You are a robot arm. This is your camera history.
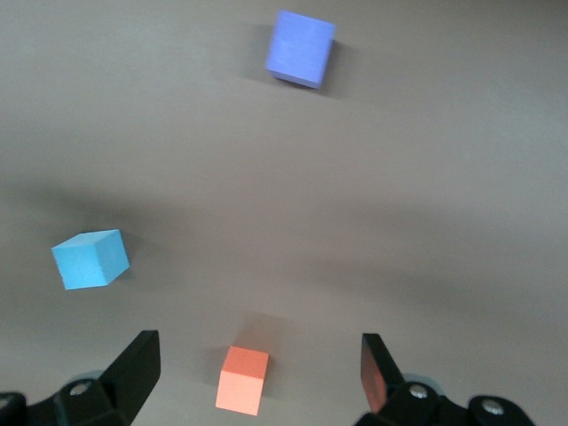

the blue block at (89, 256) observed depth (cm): 43.6
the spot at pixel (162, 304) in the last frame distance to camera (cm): 51.4
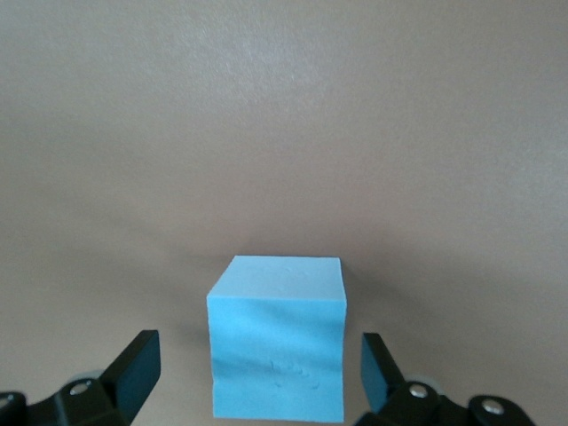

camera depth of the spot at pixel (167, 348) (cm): 20.7
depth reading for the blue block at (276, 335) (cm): 13.9
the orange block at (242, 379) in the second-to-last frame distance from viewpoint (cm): 47.3
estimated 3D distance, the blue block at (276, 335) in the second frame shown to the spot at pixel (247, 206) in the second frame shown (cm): 7.6
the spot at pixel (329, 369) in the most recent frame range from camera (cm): 14.0
